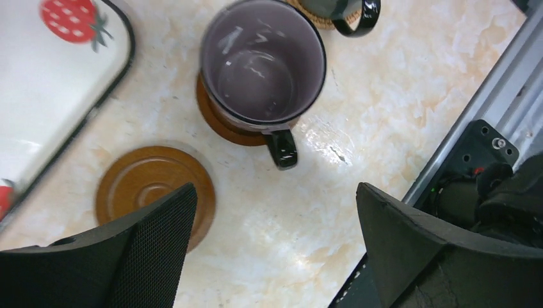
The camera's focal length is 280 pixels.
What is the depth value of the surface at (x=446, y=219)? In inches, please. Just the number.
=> 11.1
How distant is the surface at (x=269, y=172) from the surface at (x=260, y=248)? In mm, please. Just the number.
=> 79
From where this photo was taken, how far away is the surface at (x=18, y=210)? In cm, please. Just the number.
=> 25.1
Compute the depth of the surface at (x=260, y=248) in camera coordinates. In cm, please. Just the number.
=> 28.6
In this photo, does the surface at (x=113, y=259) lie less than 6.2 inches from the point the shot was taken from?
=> Yep
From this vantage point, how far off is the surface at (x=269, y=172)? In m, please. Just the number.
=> 0.287
